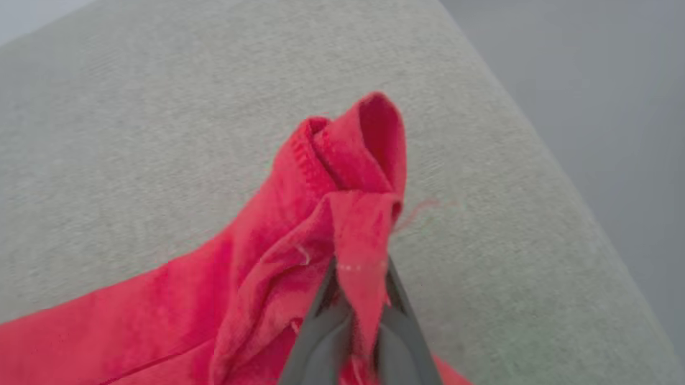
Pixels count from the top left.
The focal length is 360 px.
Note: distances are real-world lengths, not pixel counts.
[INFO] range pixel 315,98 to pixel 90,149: 14.9cm
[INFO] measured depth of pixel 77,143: 23.2cm
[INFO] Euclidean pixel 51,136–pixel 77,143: 2.1cm
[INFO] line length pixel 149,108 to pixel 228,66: 5.9cm
